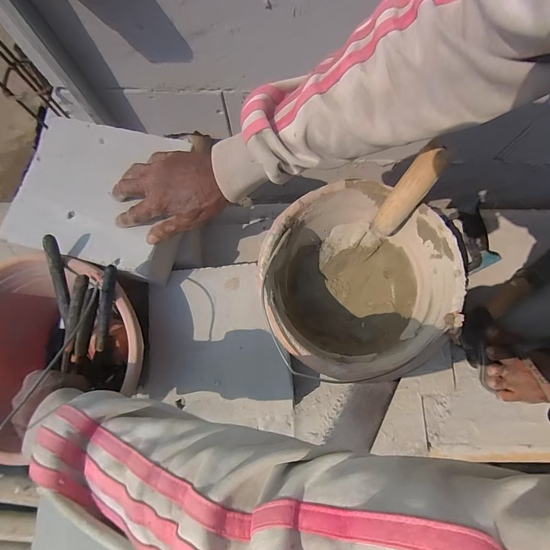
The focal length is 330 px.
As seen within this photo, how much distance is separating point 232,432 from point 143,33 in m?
0.562

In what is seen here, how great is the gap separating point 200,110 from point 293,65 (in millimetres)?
207

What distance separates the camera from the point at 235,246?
576mm

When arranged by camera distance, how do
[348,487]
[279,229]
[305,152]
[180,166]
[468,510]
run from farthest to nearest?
[279,229] > [180,166] > [305,152] > [348,487] > [468,510]

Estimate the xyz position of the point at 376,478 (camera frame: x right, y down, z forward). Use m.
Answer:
(0.049, 0.098, 0.158)

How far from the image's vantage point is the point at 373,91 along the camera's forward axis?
0.275m

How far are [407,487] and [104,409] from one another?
239 millimetres

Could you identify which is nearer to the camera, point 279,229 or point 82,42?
point 279,229

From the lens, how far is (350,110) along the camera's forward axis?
0.288 metres

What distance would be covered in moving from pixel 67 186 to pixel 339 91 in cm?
38.8

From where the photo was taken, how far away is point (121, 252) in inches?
16.79

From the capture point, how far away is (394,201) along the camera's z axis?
395mm

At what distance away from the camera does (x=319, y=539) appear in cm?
15.1

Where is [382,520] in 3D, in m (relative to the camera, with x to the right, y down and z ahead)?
(0.045, 0.102, 0.137)

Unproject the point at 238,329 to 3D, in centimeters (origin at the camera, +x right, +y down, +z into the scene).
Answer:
(-5.3, 7.9, 47.4)

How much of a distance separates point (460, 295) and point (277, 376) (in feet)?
0.837

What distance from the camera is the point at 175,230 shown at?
400 millimetres

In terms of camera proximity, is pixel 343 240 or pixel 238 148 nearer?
pixel 238 148

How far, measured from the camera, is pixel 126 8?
0.455 m

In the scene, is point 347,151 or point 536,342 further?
point 536,342

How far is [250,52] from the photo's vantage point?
51.8 cm

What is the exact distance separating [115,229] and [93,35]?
12.18 inches

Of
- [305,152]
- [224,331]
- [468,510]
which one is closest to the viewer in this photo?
[468,510]
